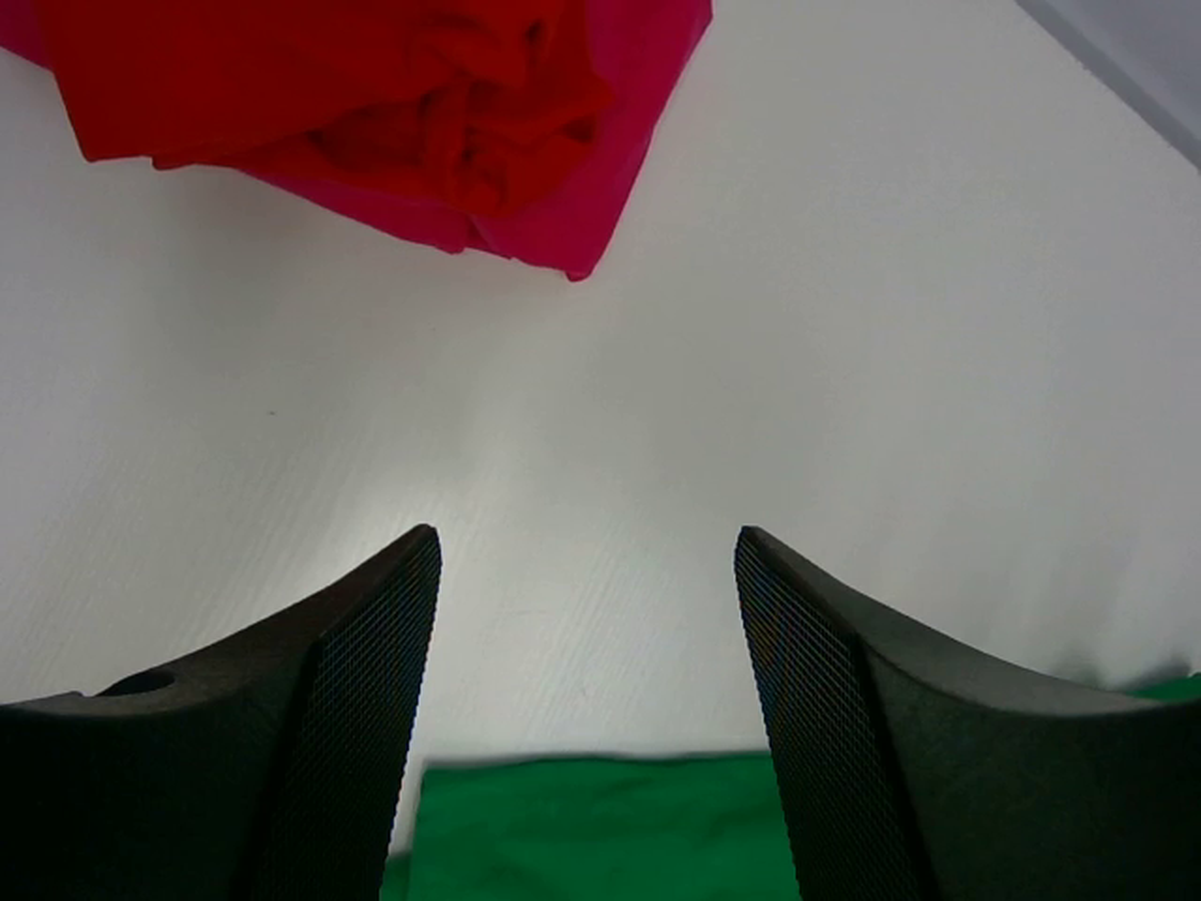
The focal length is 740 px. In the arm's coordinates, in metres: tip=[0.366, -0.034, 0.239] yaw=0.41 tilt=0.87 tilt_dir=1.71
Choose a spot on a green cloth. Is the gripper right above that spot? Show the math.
Green cloth: pixel (545, 830)
Where the gripper would land: (448, 468)
Offset right in the picture ≈ 0.048 m
Offset up in the picture ≈ -0.192 m
Picture right, in the arm's axes = (cos(yaw), sin(yaw)) = (cos(0.41), sin(0.41)) = (0.917, 0.399)
Picture up, in the arm's axes = (-sin(yaw), cos(yaw)) = (-0.399, 0.917)
Move = offset right · picture right + offset up · picture up = 0.048 · (0.917, 0.399) + (-0.192) · (-0.399, 0.917) = (0.121, -0.157) m
Goal = tip + move = (0.366, -0.034) + (0.121, -0.157) = (0.487, -0.191) m
Length of the move = √(0.121² + (-0.157)²) = 0.198 m
Lined up (within 0.02 m)? 0.198 ≥ 0.02, so no
